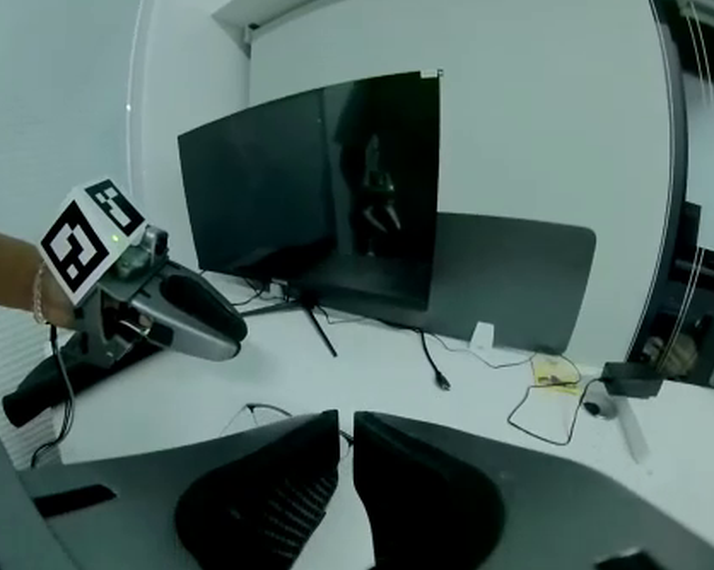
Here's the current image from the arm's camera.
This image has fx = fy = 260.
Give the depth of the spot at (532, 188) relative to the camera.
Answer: 21.3 inches
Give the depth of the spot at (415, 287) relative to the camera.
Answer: 16.7 inches
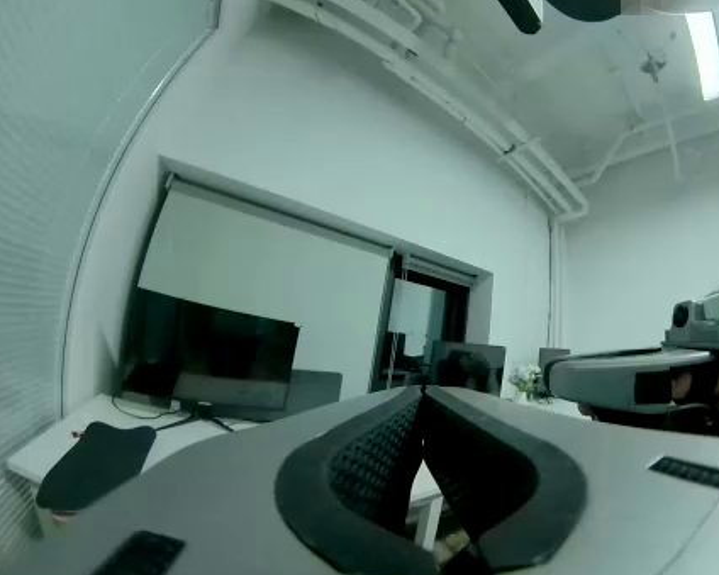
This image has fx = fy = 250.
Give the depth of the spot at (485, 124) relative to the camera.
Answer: 63.1 inches
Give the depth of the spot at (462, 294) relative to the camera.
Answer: 83.4 inches
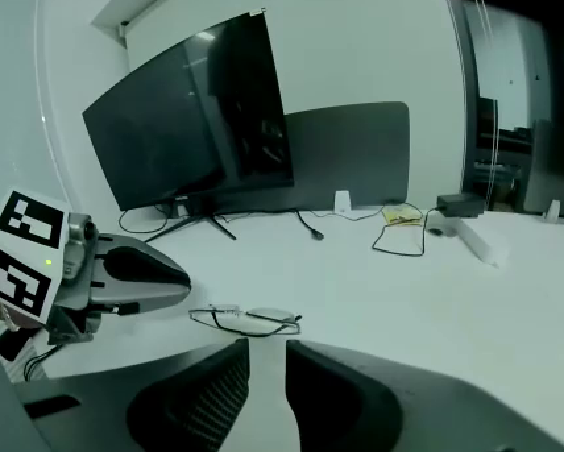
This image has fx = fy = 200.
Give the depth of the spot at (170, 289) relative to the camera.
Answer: 7.1 inches
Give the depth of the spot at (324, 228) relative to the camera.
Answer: 17.8 inches
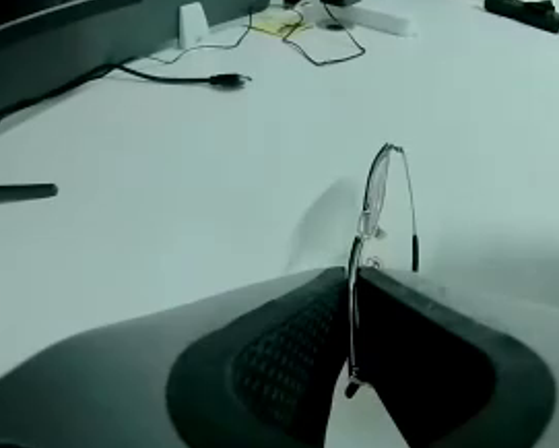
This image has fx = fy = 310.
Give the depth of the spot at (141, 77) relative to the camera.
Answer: 13.1 inches
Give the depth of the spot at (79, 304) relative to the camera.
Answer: 7.3 inches
